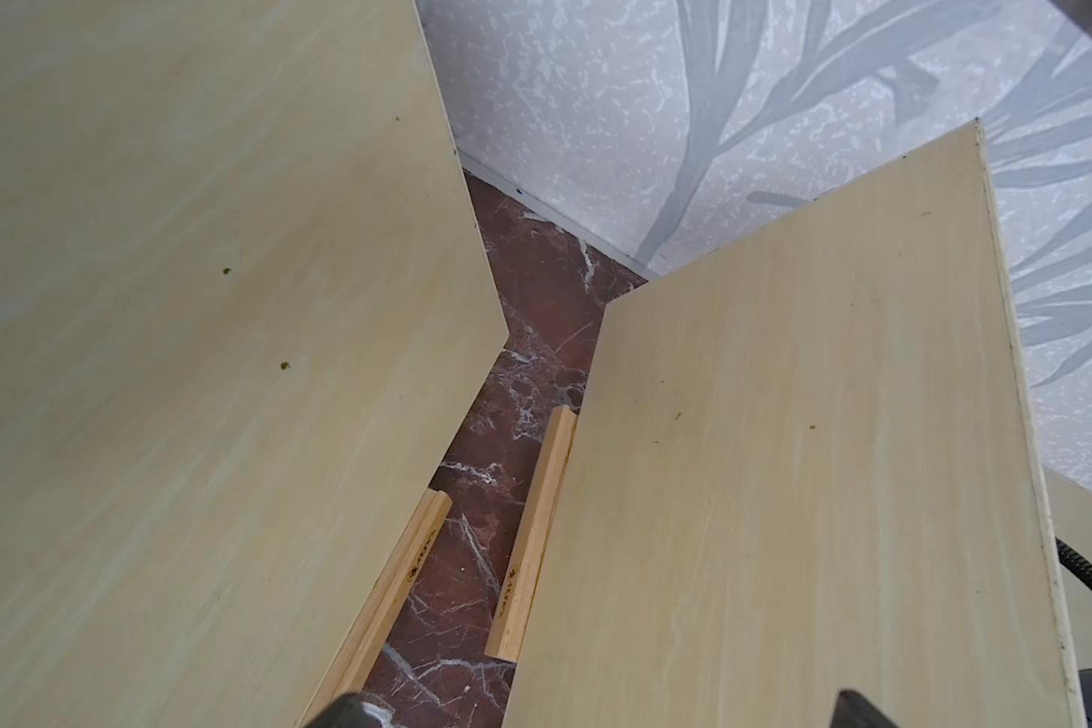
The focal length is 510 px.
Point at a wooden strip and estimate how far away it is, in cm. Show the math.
Position in the image: (518, 591)
Edges: (500, 658), (568, 408)
Size in the image = sqrt((568 - 500)^2 + (658 - 408)^2) = 259 px
Actual size: about 19.4 cm
Depth = focal length * actual size / size in the image = 510 * 19.4 / 259 = 38.2 cm
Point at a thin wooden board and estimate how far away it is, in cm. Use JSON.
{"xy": [799, 532], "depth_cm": 24.4}
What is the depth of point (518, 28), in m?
0.455
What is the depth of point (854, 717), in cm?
8.6
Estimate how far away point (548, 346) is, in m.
0.515
